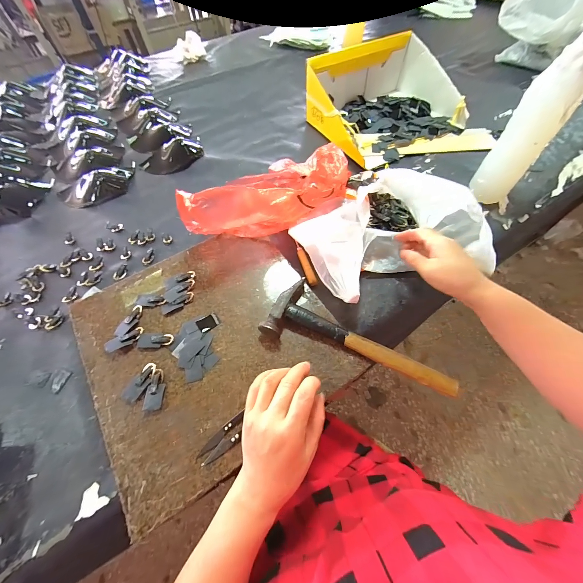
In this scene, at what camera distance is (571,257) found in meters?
1.365

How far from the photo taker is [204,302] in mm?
355

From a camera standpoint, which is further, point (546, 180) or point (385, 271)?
point (546, 180)

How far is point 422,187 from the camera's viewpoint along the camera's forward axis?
383 millimetres

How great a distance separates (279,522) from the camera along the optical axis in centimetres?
31.6

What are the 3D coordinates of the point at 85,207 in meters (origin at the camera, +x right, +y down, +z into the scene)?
(-0.401, -0.163, 0.496)

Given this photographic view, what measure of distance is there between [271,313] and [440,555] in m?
0.251

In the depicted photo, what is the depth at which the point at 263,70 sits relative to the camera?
2.630ft

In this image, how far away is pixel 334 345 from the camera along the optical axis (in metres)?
0.323

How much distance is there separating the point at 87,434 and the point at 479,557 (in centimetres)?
38.6

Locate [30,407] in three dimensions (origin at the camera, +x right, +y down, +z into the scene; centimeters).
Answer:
(-32.0, 14.2, 31.2)

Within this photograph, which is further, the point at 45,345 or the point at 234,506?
the point at 45,345

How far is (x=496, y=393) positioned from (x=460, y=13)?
154.8 centimetres

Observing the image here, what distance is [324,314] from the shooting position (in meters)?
0.343

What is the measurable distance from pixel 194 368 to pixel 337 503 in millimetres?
234

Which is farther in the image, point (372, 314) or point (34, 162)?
point (34, 162)

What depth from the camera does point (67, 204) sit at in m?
0.506

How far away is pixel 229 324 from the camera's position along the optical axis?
340 mm

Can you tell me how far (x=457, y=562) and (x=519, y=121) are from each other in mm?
523

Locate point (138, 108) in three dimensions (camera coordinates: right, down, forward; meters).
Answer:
(-0.373, -0.447, 0.621)

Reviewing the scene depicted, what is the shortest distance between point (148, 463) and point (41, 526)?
4.58 inches

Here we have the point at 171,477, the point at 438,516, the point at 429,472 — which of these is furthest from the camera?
the point at 429,472

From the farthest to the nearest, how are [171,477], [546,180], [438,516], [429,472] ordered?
[429,472] → [546,180] → [171,477] → [438,516]
